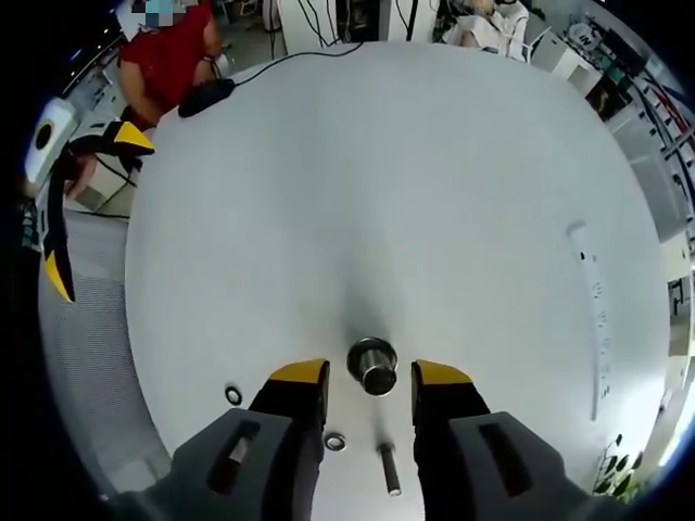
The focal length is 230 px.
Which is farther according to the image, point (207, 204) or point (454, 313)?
point (207, 204)

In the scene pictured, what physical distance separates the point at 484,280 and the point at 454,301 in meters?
0.04

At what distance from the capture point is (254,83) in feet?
0.86

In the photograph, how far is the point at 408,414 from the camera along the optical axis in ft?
0.53

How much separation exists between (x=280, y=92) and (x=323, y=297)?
0.953ft

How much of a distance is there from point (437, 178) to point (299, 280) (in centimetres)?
16.3

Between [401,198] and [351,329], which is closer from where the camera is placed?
[351,329]

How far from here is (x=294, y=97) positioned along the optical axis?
0.24 metres

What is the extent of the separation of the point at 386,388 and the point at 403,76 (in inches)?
14.94

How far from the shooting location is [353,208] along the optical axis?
0.660 ft

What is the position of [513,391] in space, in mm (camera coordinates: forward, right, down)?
(160, 151, 123)

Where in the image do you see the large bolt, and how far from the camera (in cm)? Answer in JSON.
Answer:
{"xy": [374, 366], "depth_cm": 10.9}

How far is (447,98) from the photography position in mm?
243

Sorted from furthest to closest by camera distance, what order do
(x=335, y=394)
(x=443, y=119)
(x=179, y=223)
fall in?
1. (x=443, y=119)
2. (x=179, y=223)
3. (x=335, y=394)

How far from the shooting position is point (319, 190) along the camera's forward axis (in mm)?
206

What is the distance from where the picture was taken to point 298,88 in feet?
0.82

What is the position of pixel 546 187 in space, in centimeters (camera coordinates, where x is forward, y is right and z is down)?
(21.1, 24.5, -10.0)

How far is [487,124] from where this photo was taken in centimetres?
23.3
